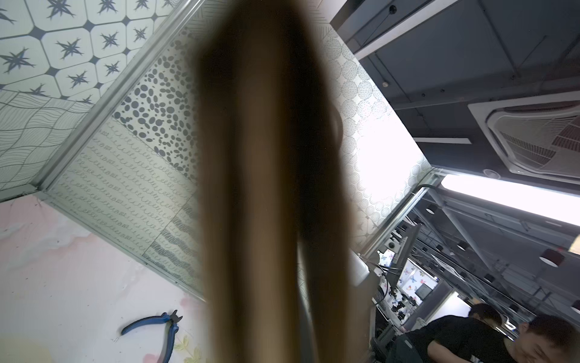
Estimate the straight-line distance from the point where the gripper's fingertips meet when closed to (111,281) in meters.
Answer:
0.64

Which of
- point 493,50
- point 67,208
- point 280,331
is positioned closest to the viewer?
point 280,331

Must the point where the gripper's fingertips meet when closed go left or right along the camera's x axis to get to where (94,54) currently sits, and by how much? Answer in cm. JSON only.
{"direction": "left", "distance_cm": 43.3}

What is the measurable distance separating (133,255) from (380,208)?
914mm

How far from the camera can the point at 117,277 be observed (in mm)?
537

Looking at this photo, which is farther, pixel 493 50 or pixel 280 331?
pixel 493 50

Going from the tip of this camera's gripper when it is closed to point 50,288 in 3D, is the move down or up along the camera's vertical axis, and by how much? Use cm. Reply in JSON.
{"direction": "down", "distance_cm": 16.5}

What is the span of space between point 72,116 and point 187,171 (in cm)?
30.4

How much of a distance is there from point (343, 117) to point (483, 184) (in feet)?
1.65

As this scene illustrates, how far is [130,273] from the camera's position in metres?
0.57

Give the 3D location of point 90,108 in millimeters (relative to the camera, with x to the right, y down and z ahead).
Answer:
(-548, -179, 570)

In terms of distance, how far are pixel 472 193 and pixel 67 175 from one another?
1.29m

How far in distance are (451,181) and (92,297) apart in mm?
1127

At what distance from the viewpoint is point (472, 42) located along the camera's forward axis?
2.28m

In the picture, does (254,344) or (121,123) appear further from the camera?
(121,123)

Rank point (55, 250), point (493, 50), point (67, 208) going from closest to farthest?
point (55, 250) → point (67, 208) → point (493, 50)

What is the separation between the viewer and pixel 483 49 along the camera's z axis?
2.24 meters

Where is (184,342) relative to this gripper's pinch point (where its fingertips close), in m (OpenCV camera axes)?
(-0.265, 0.355, 0.437)

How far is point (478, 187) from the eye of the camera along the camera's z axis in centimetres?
67.6

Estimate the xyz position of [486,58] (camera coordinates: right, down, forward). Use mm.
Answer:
(2249, -1238, 2281)

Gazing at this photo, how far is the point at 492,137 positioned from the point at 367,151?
2170 mm

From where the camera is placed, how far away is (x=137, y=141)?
0.64 m

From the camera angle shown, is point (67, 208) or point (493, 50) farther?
point (493, 50)

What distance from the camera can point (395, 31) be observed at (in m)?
1.85

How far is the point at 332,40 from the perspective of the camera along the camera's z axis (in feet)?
2.24

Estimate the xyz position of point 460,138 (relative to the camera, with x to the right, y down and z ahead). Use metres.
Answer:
(2.021, -0.406, 2.350)

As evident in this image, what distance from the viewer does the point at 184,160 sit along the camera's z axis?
672mm
